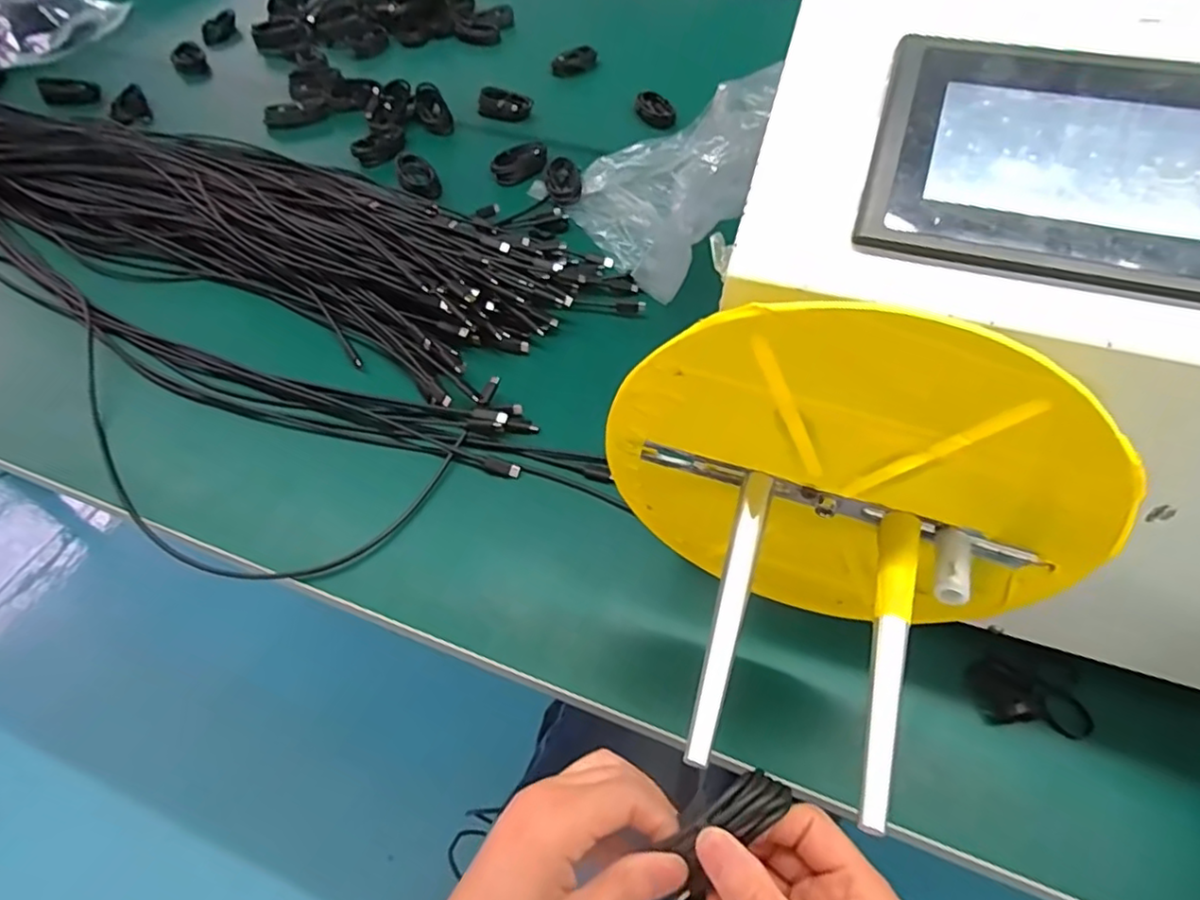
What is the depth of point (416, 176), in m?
0.718
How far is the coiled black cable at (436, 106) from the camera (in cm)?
80.8
